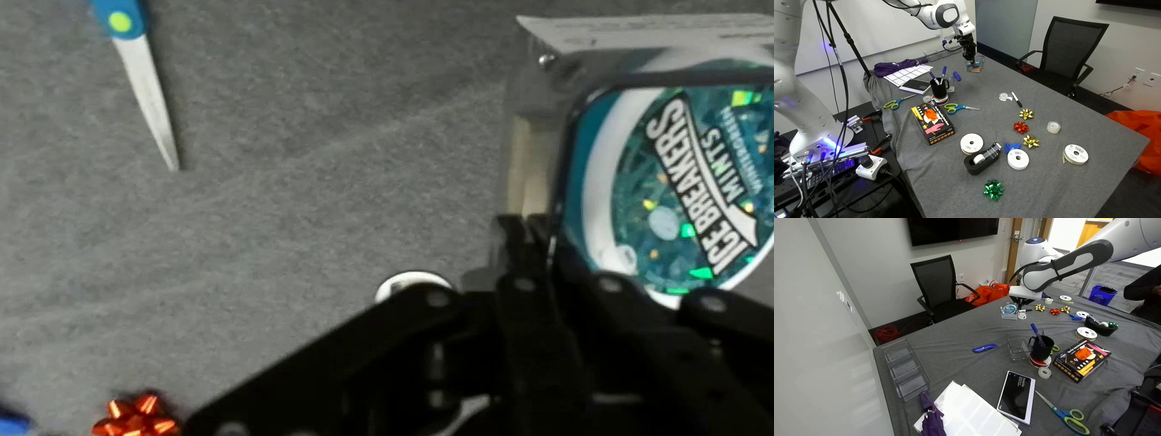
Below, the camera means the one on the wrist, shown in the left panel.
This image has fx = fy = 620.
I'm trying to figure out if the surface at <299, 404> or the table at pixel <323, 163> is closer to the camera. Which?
It looks like the surface at <299, 404> is nearer.

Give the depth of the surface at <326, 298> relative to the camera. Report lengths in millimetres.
Estimated at 429 mm.

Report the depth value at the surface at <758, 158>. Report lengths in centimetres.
It's 17.5 cm away.

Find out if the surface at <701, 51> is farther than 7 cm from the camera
Yes.

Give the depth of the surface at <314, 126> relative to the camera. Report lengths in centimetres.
35.1 cm from the camera.

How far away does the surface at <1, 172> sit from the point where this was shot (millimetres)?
375 mm from the camera.

